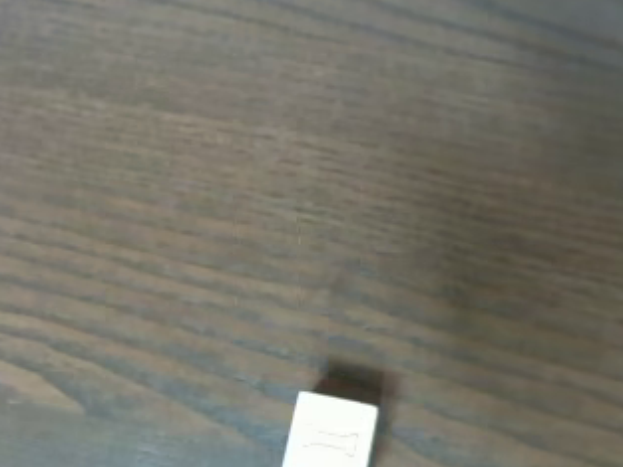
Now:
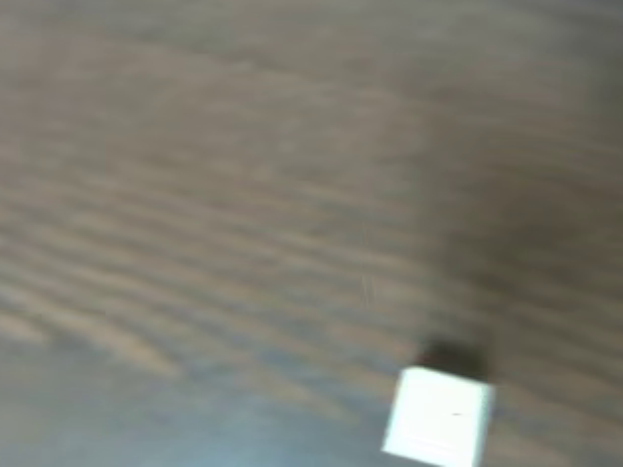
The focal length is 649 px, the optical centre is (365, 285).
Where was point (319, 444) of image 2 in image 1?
out of view
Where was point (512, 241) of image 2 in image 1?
[403, 267]
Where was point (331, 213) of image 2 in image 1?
[229, 247]
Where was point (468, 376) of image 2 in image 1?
[362, 398]
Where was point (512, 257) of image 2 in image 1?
[403, 282]
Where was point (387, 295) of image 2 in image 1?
[284, 323]
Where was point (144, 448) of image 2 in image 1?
out of view
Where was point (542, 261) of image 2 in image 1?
[432, 284]
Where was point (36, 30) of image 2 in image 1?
out of view
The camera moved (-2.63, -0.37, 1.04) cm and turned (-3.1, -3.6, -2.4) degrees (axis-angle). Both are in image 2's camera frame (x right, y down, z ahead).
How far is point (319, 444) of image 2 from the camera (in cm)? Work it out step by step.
Same point in image 1: out of view, so can't triangulate
Estimated depth ≈ 25.7 cm
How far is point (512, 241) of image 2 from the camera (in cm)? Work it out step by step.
Same point in image 1: (403, 267)
Lens distortion: small
With the camera's turn undone = (403, 267) rotated by (3.1, 3.6, 2.4) degrees = (446, 234)
Disparity in x = 446 - 512 = -66 px
Pixels from centre = 446 - 365 = 81 px
Depth = (focal length · move right - pixels from centre · move ahead) / disparity = (649 · (-2.63) - 81 · 1.04) / (-66) = (-1706.87 - 84.24) / (-66) = -1791.11 / (-66) = 27.1 cm
